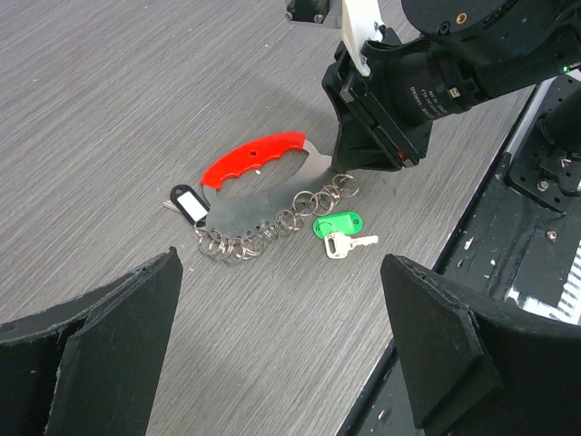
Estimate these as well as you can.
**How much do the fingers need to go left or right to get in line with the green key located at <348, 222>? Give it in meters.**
Looks like 0.058 m to the right.

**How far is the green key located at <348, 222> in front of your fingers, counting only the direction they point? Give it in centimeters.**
About 13.2 cm, forward only.

